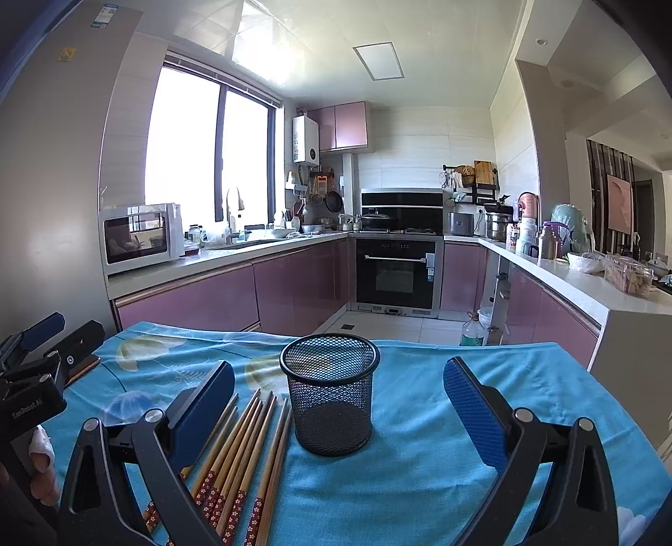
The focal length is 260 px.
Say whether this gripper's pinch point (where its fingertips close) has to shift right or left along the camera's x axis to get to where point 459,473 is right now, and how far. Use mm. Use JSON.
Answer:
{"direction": "right", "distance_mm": 111}

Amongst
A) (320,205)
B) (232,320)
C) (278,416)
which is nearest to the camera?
(278,416)

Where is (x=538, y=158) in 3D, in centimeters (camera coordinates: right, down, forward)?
(129.5, -85.0, 111.6)

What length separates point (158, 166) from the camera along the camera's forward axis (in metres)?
1.174

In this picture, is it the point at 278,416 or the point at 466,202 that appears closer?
the point at 278,416

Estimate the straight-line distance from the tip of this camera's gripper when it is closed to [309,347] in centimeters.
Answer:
13.5

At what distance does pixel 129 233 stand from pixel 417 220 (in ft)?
8.138

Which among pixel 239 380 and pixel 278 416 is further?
pixel 239 380

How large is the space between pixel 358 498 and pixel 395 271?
2.313m

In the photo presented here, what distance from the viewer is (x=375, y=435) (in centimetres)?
23.9

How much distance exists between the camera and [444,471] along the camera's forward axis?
0.180m

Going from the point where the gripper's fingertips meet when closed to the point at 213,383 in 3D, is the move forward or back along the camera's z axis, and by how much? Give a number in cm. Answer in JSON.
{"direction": "back", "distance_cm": 4.6}

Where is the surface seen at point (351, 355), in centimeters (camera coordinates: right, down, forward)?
(1.4, 6.5, 25.1)

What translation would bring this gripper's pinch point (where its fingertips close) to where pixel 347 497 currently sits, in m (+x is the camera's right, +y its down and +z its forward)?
(0.008, 0.137, 0.036)

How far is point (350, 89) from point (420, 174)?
1196 millimetres

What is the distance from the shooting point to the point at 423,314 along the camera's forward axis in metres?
2.380

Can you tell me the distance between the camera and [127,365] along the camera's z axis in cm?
33.1

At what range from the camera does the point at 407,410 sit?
0.272 metres

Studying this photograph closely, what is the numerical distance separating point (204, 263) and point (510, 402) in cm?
104.8

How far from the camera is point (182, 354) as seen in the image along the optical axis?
385mm

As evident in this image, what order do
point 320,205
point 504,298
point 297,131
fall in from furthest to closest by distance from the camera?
point 320,205 → point 297,131 → point 504,298

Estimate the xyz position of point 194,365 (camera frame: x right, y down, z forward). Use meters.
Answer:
(-0.232, 0.121, 0.361)

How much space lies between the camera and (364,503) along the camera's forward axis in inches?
6.23

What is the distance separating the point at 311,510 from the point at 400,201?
2.782m

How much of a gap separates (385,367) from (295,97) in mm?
2862

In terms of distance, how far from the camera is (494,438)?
61 millimetres

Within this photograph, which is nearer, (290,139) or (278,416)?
(278,416)
